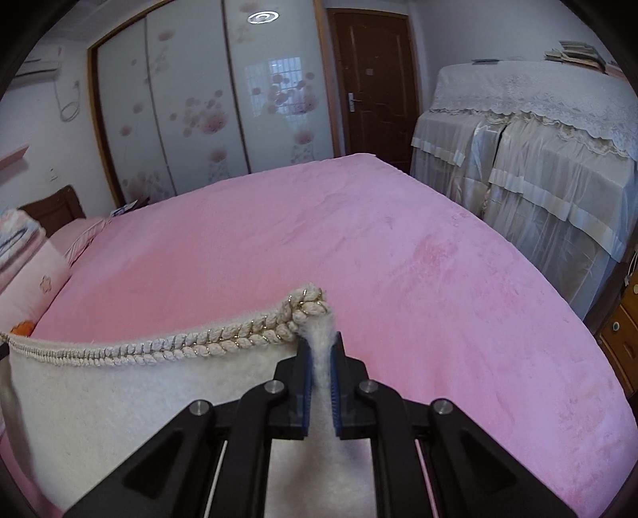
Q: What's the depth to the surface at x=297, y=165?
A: 119.6 cm.
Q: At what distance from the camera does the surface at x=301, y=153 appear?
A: 178.3 cm.
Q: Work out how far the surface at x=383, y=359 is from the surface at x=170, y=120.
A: 217.4 cm.
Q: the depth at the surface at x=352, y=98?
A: 203.9 cm.
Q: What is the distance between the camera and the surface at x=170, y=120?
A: 141.1 cm.
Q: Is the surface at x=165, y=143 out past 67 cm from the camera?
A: Yes.
